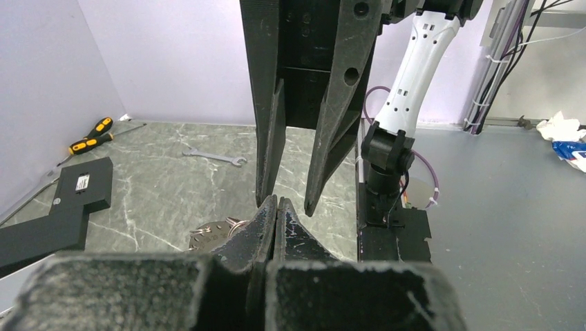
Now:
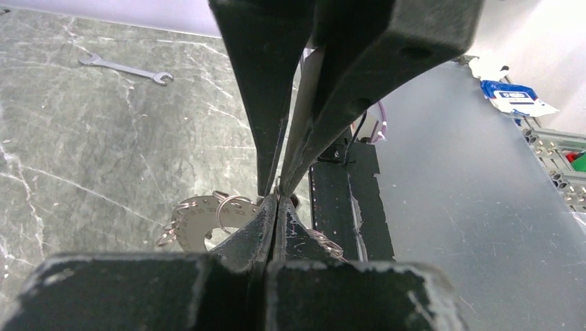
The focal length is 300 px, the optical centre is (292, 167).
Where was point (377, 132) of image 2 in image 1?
[429, 199]
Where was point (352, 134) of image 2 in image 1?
[403, 204]
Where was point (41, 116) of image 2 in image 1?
[152, 193]
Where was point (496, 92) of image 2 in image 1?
[575, 153]
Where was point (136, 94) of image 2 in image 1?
[218, 174]
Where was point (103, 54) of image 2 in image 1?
[199, 147]
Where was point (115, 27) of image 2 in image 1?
[210, 127]
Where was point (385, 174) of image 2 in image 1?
[438, 238]
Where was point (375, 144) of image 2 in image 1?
[427, 209]
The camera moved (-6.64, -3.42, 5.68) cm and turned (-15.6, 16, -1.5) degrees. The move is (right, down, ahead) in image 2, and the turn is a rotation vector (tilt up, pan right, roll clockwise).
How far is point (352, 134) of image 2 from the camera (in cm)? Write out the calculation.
Match in image 1: (403, 204)
Lens distortion: small
With the camera's turn undone = (403, 204) rotated by (15.6, -16, 1.5) degrees = (314, 123)
Disparity in x = 314 - 352 = -38 px
Pixels from centre = 314 - 292 = 22 px
Depth = (focal length · move right - pixels from centre · move ahead) / disparity = (300 · (-6.64) - 22 · 5.68) / (-38) = (-1992 - 124.96) / (-38) = -2116.96 / (-38) = 55.7 cm
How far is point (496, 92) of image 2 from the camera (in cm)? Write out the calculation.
Match in image 1: (575, 153)
Lens distortion: small
With the camera's turn undone = (575, 153) rotated by (15.6, -16, 1.5) degrees = (456, 84)
Disparity in x = 456 - 496 = -40 px
Pixels from centre = 456 - 292 = 164 px
Depth = (focal length · move right - pixels from centre · move ahead) / disparity = (300 · (-6.64) - 164 · 5.68) / (-40) = (-1992 - 931.52) / (-40) = -2923.52 / (-40) = 73.1 cm
